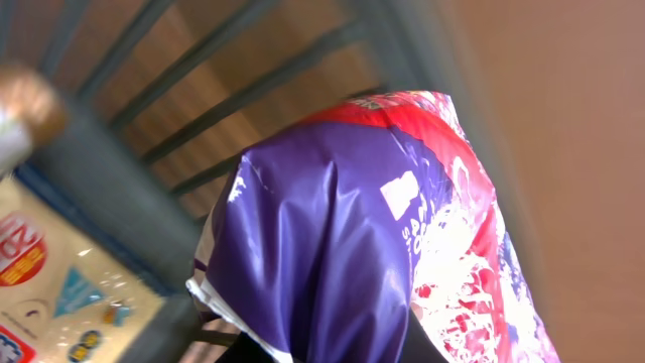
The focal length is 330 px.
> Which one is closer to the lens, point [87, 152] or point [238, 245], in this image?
point [238, 245]
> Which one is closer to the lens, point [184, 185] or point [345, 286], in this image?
point [345, 286]
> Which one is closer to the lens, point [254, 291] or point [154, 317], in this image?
point [254, 291]
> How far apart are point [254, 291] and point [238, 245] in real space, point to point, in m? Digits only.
0.009
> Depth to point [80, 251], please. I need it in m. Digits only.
0.218
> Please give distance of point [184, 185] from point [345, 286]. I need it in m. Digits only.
0.245
